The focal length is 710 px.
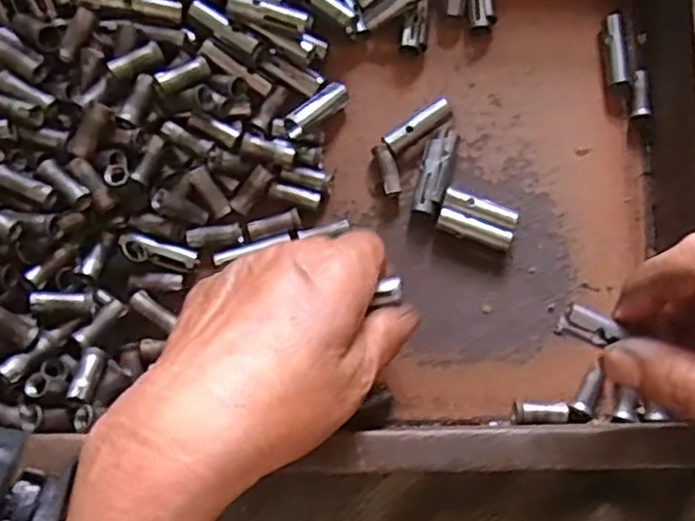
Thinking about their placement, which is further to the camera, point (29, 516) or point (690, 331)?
point (690, 331)

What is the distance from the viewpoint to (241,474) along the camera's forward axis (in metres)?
0.226

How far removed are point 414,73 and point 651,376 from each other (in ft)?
0.657

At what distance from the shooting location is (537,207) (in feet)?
1.151

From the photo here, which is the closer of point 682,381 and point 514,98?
point 682,381

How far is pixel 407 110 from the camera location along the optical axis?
1.193 feet

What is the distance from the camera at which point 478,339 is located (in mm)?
339

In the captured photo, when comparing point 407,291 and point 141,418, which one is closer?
point 141,418

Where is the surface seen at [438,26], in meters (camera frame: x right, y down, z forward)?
(0.048, -0.120, 0.367)

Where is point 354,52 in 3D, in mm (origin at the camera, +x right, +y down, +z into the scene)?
(5, -106, 367)

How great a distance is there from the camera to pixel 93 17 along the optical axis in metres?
0.343

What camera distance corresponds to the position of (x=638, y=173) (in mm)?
352

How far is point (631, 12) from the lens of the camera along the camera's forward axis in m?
0.367

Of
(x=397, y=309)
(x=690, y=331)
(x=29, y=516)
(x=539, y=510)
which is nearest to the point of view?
(x=29, y=516)

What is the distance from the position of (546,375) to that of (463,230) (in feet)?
0.264

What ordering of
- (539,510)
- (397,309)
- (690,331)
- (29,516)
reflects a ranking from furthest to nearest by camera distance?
(539,510) > (397,309) > (690,331) > (29,516)

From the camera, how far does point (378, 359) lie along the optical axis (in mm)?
276

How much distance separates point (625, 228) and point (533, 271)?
0.172 ft

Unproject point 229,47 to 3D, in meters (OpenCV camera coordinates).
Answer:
(-0.055, -0.101, 0.348)

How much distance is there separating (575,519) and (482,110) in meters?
0.206

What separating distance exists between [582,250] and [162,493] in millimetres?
229

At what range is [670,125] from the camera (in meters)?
0.332

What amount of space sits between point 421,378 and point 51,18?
240 millimetres
